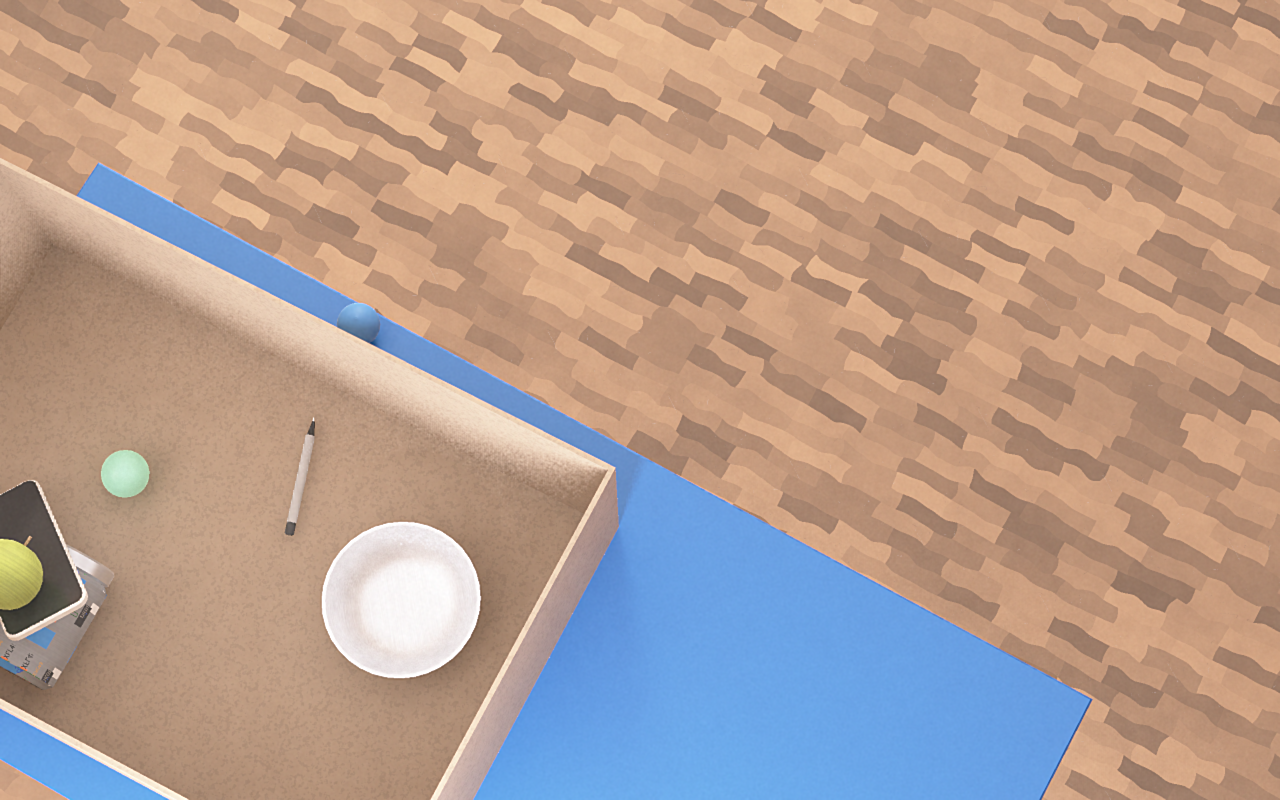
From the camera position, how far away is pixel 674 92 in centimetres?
326.4

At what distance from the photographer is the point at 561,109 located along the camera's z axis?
325.8 centimetres

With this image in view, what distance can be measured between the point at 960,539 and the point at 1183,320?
16.38 inches

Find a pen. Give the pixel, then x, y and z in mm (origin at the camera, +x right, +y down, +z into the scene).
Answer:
(300, 480), at (-308, 73, 2226)

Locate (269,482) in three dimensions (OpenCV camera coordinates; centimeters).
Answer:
(-33.8, 7.5, 223.5)

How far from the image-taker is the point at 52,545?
2.141m

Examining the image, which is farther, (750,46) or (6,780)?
(750,46)

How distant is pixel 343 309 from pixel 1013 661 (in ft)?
2.251

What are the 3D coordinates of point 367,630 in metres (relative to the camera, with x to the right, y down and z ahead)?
(-0.244, 0.206, 2.192)

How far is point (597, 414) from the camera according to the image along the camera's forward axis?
3.144 m

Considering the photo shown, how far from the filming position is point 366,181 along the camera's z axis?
323.2 cm

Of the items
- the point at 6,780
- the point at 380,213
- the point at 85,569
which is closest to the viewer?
the point at 85,569

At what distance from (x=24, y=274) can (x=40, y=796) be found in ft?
3.202

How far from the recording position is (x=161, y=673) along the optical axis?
7.177 feet

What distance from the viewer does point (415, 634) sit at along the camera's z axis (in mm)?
2192

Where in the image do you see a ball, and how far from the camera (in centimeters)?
(125, 473), 219.5 centimeters

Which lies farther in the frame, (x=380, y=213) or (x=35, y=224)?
(x=380, y=213)

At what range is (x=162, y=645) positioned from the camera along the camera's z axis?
7.199 feet

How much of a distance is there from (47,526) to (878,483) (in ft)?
4.157
